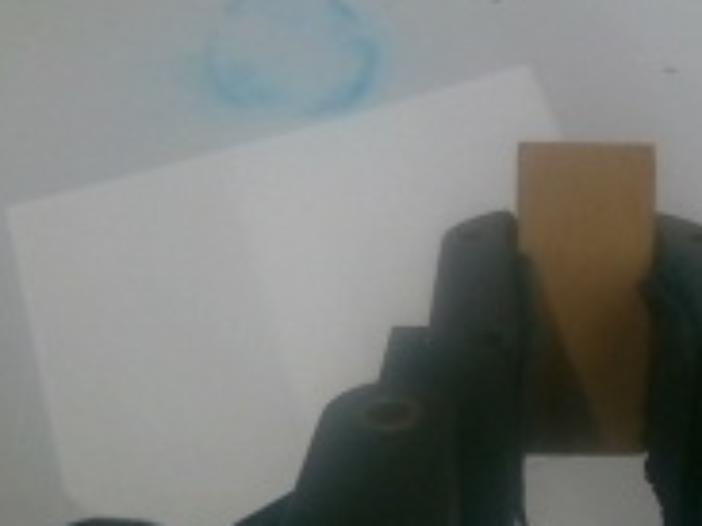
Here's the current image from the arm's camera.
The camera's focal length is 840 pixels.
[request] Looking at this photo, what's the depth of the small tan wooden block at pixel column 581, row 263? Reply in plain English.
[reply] The camera sees the small tan wooden block at pixel column 581, row 263 at a depth of 9.0 centimeters.
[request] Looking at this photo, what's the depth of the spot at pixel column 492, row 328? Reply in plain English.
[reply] The camera sees the spot at pixel column 492, row 328 at a depth of 7.8 centimeters.
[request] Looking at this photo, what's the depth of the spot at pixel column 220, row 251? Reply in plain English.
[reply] The camera sees the spot at pixel column 220, row 251 at a depth of 22.9 centimeters.
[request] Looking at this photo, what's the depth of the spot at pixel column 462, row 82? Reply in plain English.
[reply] The camera sees the spot at pixel column 462, row 82 at a depth of 24.3 centimeters.
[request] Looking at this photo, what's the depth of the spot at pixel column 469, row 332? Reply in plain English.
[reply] The camera sees the spot at pixel column 469, row 332 at a depth of 7.8 centimeters.
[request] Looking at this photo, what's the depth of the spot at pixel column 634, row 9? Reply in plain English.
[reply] The camera sees the spot at pixel column 634, row 9 at a depth of 24.9 centimeters.
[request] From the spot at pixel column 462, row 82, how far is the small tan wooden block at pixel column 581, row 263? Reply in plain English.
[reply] The distance from the spot at pixel column 462, row 82 to the small tan wooden block at pixel column 581, row 263 is 16.2 centimeters.
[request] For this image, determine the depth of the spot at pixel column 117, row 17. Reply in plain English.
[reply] The spot at pixel column 117, row 17 appears at a camera distance of 25.5 centimeters.
